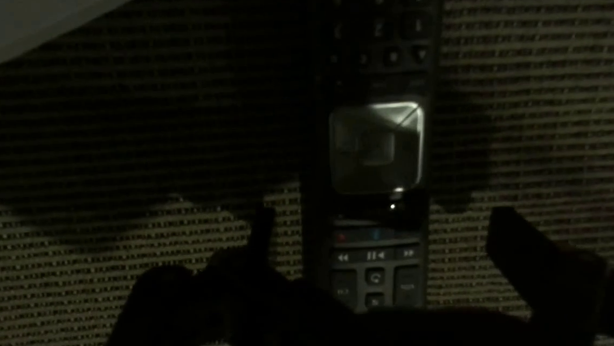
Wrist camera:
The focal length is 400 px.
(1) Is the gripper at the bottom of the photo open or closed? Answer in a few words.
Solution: It is open
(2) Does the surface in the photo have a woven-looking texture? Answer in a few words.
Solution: Yes, it looks woven
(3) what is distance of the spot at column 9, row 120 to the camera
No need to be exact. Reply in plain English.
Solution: From the viewpoint of this photo, the spot at column 9, row 120 is 14 cm away.
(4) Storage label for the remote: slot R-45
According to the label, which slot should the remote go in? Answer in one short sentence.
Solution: The remote should go in slot R-45.
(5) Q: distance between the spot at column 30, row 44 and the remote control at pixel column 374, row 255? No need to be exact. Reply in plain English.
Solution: Measured point to point, the spot at column 30, row 44 and the remote control at pixel column 374, row 255 are 14 cm apart.
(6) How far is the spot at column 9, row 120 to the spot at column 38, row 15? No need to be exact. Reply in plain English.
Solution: The spot at column 38, row 15 lies at a distance from the spot at column 9, row 120 of about 4 cm.
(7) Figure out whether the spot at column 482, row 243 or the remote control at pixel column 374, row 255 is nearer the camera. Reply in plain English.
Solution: Of the remote control at pixel column 374, row 255 and the spot at column 482, row 243, the camera is closer to the remote control at pixel column 374, row 255.
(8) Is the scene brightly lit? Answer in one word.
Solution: No
